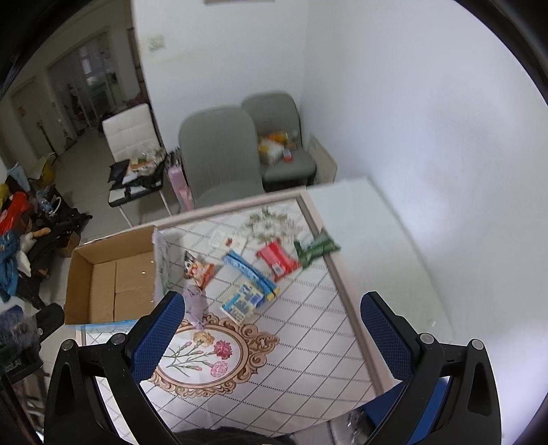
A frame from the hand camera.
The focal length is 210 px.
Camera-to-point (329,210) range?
68.7 cm

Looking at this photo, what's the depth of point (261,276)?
53.7 cm

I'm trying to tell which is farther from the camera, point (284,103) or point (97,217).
point (97,217)

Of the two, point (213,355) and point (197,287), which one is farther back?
point (197,287)

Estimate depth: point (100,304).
45.9 cm

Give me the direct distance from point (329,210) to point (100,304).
81.0 cm

